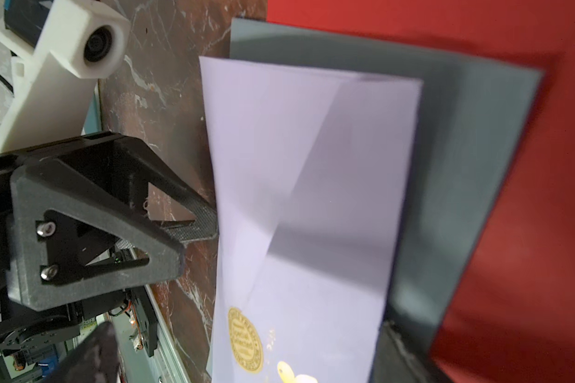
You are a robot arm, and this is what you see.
Looking through the gripper camera, what's the vertical distance between the gripper's aim line and the paper at x=310, y=134 in inches?
Answer:
up 1.9 in
What's the distance from the claw tips to the gold seal at x=242, y=333 in inches?
Answer:
approximately 3.1 in
Is the paper at x=310, y=134 left or right of the robot hand?
Answer:
right
Distance the end effector must still advance to draw even with the paper at x=310, y=134 in inches?
Answer:
approximately 1.3 in
